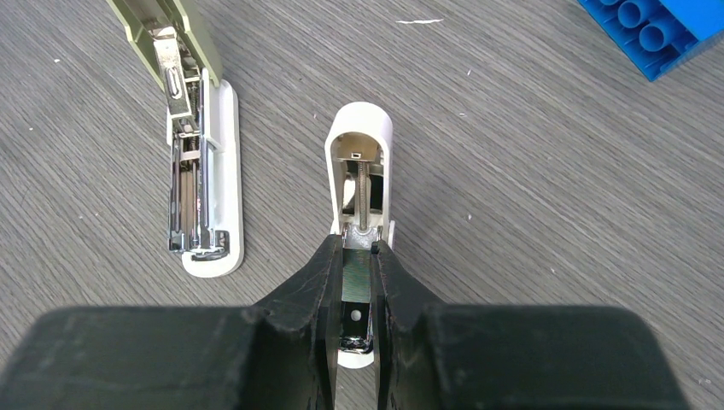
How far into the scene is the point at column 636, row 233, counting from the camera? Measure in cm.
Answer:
Roughly 17.0 centimetres from the viewpoint.
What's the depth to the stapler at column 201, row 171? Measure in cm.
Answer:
Roughly 17.0 centimetres from the viewpoint.
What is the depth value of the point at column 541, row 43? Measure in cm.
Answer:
About 19.7 centimetres from the camera.
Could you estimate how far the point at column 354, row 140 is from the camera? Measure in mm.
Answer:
That's 128 millimetres.
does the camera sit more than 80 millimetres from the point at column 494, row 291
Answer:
yes
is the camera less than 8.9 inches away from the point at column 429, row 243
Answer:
yes
